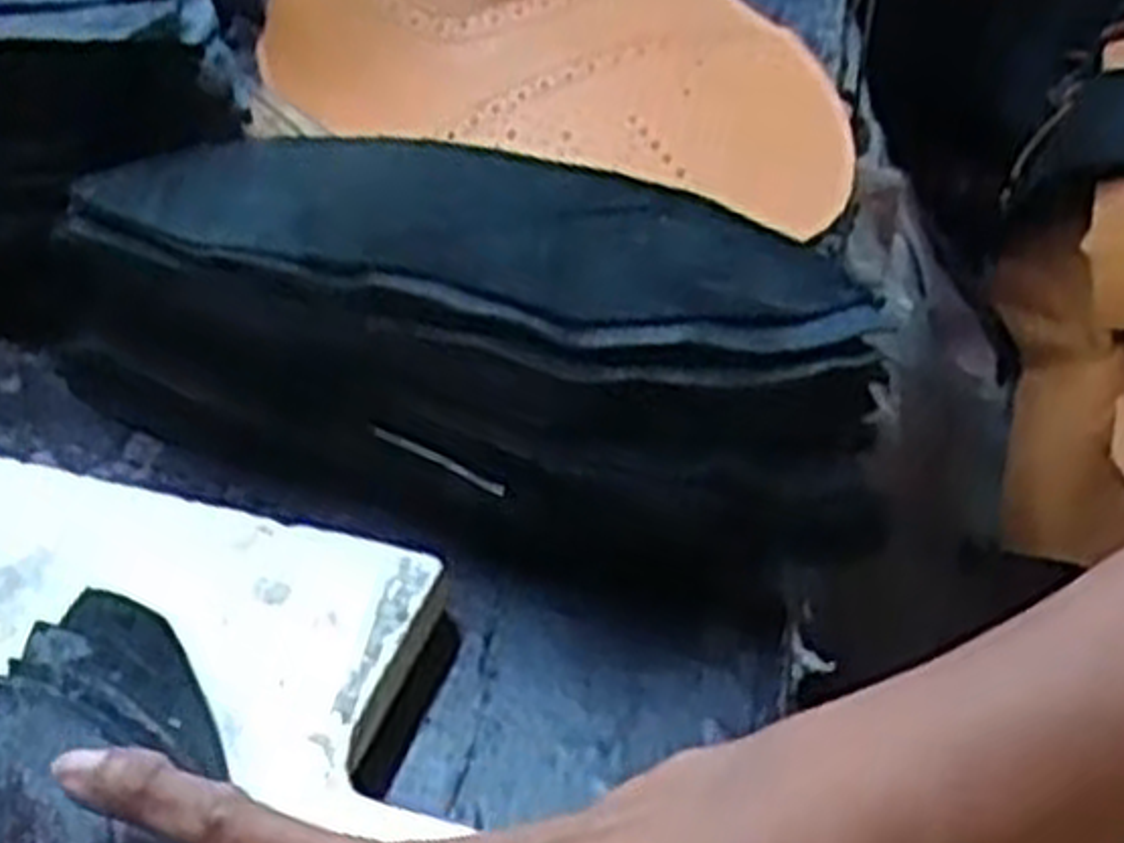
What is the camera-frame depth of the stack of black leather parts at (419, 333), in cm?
43.6
